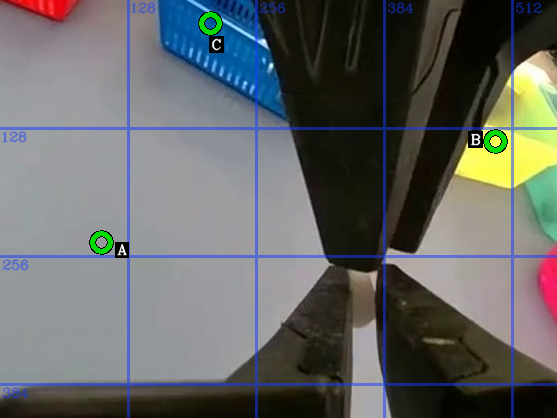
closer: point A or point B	point A
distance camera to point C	354 mm
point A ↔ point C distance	184 mm
